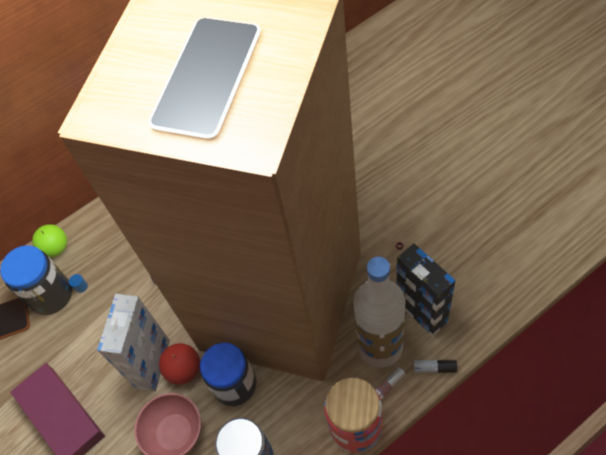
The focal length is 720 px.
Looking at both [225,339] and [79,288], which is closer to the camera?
[225,339]

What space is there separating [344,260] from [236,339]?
21.1 cm

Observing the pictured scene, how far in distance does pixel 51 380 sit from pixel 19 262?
0.207 metres

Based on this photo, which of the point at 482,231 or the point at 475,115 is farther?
the point at 475,115

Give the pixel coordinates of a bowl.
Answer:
[167,427]

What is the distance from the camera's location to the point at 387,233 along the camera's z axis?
133.3 centimetres

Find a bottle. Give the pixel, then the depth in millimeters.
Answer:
[379,316], 1037 millimeters

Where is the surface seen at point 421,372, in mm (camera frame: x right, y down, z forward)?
(195, 238, 1185)

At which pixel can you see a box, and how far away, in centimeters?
(424, 288), 110.7 centimeters

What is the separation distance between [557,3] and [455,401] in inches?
41.98

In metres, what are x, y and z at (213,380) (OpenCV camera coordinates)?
(-0.138, 0.236, 1.114)

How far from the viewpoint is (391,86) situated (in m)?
1.504

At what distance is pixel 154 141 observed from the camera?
2.320ft

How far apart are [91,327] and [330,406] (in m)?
0.495

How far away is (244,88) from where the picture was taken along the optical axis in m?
0.729

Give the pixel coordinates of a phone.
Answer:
(205, 79)

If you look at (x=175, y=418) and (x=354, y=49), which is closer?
(x=175, y=418)

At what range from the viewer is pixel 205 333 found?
3.800 ft

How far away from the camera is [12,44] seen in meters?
1.227

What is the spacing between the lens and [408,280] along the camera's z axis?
1.140m

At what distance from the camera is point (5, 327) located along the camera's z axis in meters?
1.308
